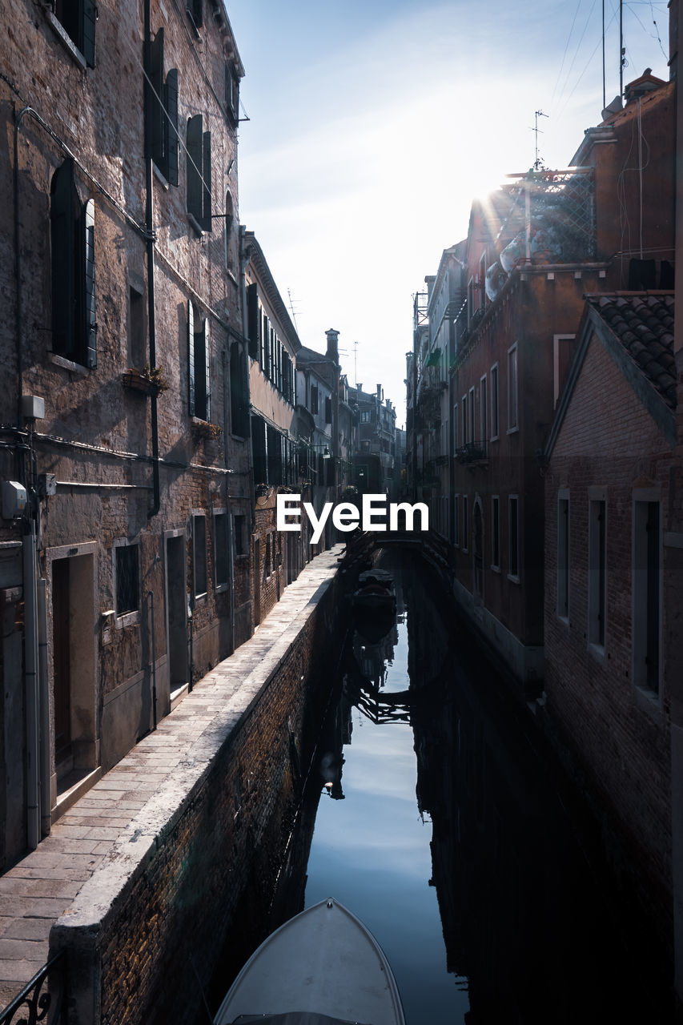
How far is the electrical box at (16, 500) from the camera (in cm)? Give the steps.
Endpoints: (14, 480), (14, 518)
Physical size ≈ 25.8 cm
Apparent size = 518 - 480 = 38 px
Focal length ≈ 760 px
Distance from the camera = focal length × physical size / apparent size = 760 × 25.8 / 38 = 516.0 cm
